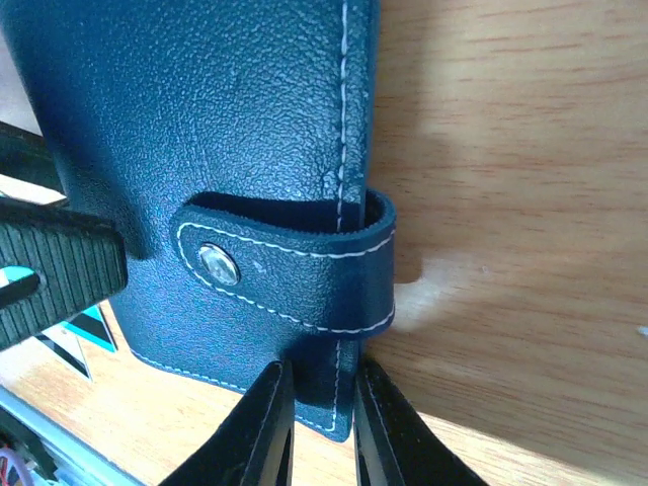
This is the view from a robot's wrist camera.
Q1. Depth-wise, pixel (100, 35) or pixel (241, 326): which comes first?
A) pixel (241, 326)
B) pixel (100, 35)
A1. B)

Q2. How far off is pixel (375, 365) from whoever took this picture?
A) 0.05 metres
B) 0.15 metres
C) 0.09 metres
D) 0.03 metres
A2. C)

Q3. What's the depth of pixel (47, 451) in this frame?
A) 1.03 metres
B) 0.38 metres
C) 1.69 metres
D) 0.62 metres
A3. B)

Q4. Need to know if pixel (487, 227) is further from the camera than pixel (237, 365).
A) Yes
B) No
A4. B)

